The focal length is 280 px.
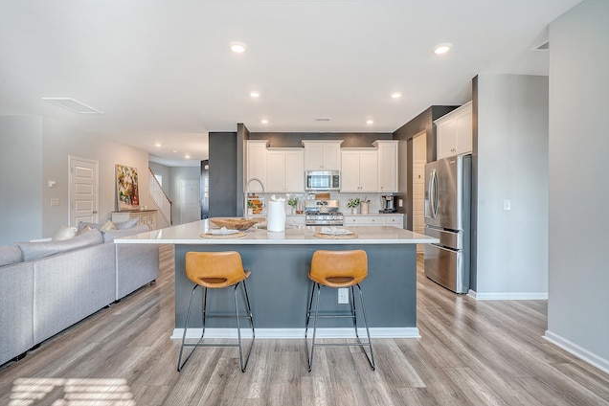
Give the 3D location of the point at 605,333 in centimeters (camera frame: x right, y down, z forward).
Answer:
(211, 91, 194)

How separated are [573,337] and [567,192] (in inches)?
44.6

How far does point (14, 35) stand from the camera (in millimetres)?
2454

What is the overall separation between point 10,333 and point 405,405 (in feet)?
9.02

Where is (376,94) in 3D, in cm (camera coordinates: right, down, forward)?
(99, -150, 381)

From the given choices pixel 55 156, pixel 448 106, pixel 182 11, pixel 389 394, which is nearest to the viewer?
pixel 389 394

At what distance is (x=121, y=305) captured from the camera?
317 cm

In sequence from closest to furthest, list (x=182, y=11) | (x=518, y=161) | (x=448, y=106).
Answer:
(x=182, y=11)
(x=518, y=161)
(x=448, y=106)

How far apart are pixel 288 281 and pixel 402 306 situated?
1050 mm

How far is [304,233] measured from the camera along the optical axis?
8.22 ft

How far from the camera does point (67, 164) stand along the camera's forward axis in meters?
5.51

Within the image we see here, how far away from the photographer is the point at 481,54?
2816mm

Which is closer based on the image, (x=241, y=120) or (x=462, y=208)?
(x=462, y=208)

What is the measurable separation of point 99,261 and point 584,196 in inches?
173

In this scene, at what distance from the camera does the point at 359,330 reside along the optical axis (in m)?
2.49

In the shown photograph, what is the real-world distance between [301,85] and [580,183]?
2893 mm

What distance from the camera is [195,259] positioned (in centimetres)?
198

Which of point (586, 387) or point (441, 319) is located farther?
point (441, 319)

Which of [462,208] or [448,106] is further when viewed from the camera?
[448,106]

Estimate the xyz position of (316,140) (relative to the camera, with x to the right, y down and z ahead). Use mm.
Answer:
(251, -1318, 5812)

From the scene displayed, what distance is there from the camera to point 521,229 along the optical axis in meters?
3.32

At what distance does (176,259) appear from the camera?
8.29 feet

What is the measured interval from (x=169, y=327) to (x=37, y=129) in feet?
16.1
